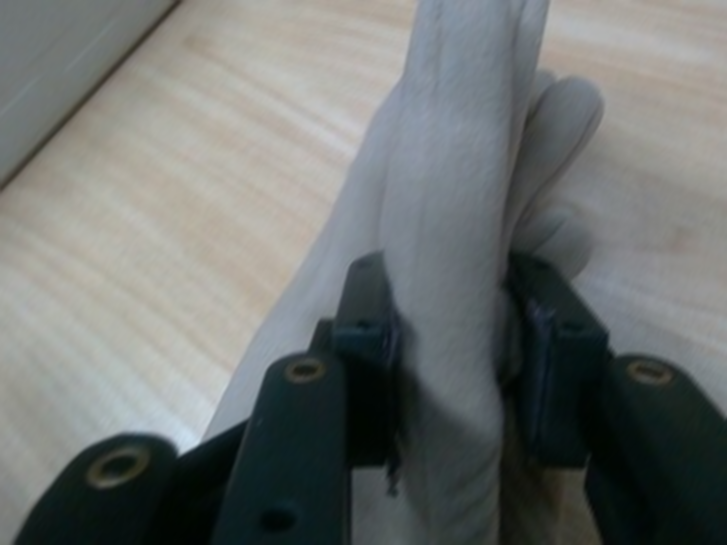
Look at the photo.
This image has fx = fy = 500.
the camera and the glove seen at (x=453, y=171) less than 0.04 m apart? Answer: no
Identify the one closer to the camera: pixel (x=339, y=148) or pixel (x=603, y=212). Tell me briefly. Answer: pixel (x=603, y=212)
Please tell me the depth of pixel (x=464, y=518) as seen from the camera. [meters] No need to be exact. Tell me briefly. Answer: It's roughly 0.08 m from the lens.
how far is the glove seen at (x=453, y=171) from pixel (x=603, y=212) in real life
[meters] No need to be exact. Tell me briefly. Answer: Looks like 0.07 m.
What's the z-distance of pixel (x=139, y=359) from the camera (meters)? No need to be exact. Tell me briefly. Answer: Around 0.16 m.
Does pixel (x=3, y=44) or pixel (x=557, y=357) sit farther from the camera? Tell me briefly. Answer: Probably pixel (x=3, y=44).
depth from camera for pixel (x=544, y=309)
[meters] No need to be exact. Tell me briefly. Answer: I'd estimate 0.08 m.
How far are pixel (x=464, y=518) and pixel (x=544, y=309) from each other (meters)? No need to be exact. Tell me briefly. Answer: About 0.04 m.
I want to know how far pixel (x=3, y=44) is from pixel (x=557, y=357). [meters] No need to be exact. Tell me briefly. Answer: Looks like 0.22 m.
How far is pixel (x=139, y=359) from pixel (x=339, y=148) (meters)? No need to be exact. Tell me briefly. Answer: roughly 0.10 m
